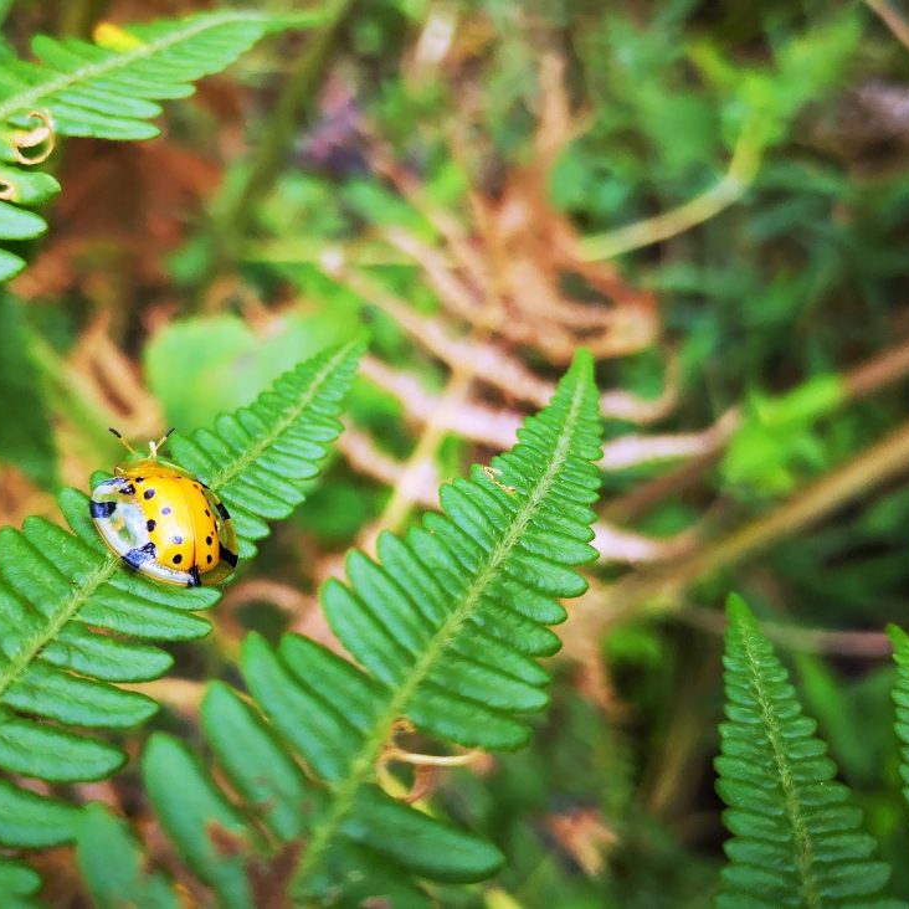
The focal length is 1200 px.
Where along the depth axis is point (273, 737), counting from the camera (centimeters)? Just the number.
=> 6.7
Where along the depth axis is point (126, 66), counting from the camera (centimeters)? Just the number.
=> 8.5
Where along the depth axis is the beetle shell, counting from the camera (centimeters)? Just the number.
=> 7.1
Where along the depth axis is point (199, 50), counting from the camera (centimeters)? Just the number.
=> 8.8
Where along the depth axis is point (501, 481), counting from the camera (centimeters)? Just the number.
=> 7.6
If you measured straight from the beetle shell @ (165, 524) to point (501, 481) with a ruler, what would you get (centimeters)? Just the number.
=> 2.1
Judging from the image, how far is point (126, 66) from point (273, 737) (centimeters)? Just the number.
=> 4.8
